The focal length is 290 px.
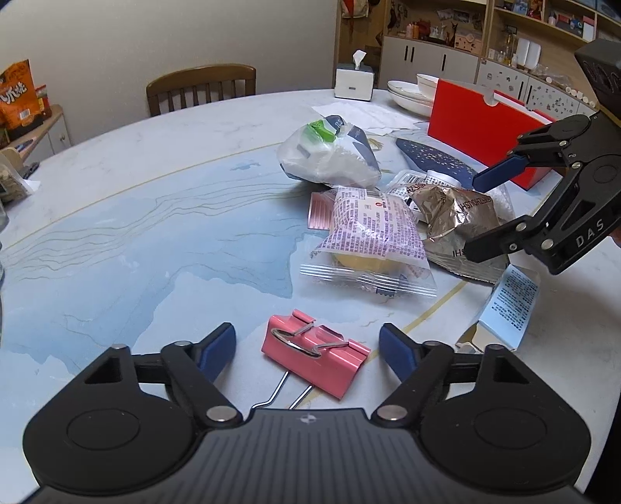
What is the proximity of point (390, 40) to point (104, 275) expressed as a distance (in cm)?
287.0

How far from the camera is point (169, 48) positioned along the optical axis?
2.677 ft

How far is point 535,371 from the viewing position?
14.0 centimetres

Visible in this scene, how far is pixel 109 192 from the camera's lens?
0.279m

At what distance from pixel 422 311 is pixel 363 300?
1.58 inches

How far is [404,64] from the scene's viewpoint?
80.52 inches

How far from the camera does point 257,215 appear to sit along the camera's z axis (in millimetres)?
247

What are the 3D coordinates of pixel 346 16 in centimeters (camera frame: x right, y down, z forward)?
(41.0, -255.5, 225.8)

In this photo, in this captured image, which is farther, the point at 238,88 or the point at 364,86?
the point at 238,88

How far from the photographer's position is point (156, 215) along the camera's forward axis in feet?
0.802

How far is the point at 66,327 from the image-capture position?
151 mm

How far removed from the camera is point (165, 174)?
0.994ft

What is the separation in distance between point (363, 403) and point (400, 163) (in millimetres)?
302

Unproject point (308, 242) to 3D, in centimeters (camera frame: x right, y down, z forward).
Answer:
(0.1, -1.2, 22.5)

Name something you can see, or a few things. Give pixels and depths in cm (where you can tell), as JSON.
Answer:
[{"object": "red container", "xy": [477, 128], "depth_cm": 36.4}, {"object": "pink binder clip", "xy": [315, 358], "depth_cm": 12.8}, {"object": "paper tissue pack", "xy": [330, 154], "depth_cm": 20.8}, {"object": "clear-wrapped bun", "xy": [369, 240]}, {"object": "table", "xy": [155, 216], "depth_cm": 24.3}, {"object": "tissue box", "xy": [354, 79], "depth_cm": 55.4}]

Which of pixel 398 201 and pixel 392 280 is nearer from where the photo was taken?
pixel 392 280

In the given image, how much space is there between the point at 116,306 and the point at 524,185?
0.504 metres
